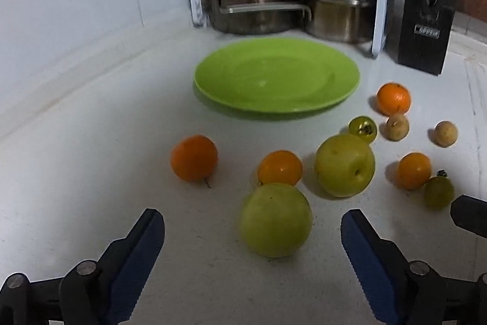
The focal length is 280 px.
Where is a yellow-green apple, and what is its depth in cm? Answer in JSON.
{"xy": [343, 166], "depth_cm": 18.9}
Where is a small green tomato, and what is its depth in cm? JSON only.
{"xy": [438, 191], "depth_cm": 18.4}
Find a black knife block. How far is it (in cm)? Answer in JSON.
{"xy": [428, 14], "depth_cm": 33.6}
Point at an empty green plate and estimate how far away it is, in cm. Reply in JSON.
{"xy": [274, 79], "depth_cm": 36.3}
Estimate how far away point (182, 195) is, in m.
0.227
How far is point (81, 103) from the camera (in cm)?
36.4
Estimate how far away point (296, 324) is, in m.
0.141
